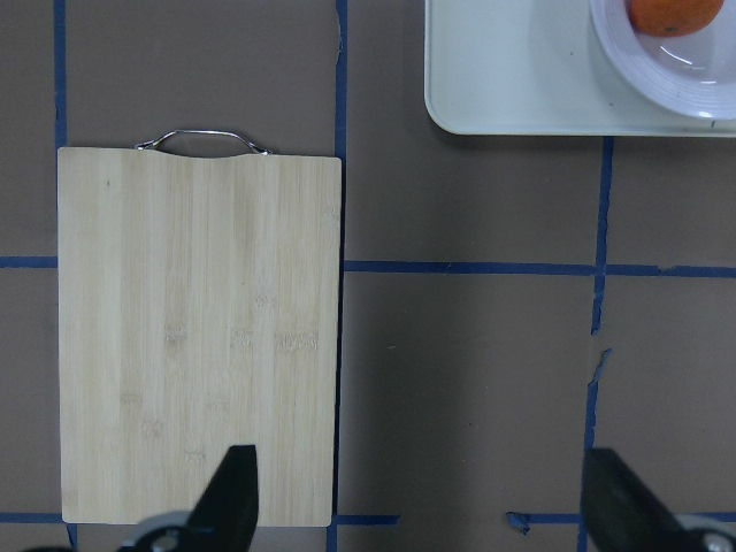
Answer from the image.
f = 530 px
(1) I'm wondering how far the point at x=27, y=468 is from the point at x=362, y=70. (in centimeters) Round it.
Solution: 47 centimeters
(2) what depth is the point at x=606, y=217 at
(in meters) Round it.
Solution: 0.48 meters
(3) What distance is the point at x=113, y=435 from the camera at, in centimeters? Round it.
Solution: 48 centimeters
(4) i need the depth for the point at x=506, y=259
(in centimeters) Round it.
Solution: 48 centimeters
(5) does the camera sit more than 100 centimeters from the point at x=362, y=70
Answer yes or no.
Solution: No
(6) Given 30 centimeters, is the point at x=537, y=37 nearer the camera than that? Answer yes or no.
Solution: No
